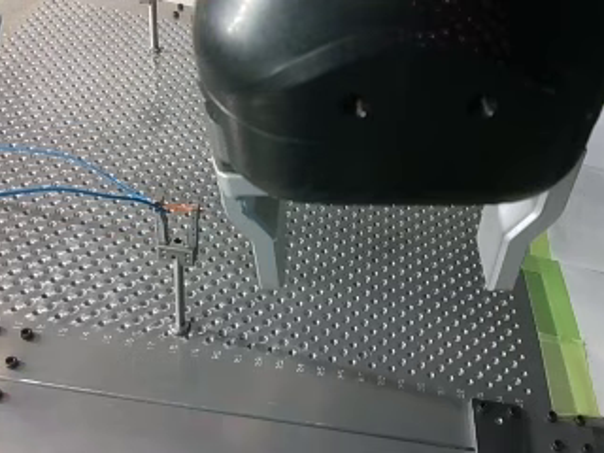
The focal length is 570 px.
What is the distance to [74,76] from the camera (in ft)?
2.695

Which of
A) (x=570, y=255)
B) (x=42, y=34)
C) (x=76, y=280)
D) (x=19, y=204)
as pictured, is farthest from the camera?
(x=42, y=34)

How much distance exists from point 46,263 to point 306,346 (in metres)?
0.273

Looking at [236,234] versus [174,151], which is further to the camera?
[174,151]

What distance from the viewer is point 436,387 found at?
55.3cm

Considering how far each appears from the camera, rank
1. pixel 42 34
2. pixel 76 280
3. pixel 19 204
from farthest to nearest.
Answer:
1. pixel 42 34
2. pixel 19 204
3. pixel 76 280

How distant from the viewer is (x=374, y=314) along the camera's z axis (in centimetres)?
60.6

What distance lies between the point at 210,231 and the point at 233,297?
0.315 ft

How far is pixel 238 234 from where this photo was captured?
658 millimetres

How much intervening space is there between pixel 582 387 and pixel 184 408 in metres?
0.399

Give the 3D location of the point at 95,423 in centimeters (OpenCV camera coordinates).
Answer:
(-17.0, 16.3, 48.6)

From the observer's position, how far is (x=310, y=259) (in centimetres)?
64.8

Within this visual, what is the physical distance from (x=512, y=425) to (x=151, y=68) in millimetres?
678

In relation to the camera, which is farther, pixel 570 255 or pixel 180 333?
pixel 570 255

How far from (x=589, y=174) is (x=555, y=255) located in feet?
0.740

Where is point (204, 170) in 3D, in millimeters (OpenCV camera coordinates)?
(-120, -69, 726)

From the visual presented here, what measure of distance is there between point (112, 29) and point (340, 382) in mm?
678

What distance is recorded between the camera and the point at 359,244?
67.6 cm

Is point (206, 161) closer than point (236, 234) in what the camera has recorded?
No

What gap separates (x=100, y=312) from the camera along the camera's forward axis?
0.563 meters

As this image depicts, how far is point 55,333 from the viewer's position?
541 mm

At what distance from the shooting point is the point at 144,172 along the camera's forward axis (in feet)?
2.325

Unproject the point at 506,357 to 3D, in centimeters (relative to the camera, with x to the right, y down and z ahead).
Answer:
(21.5, 13.8, 59.0)
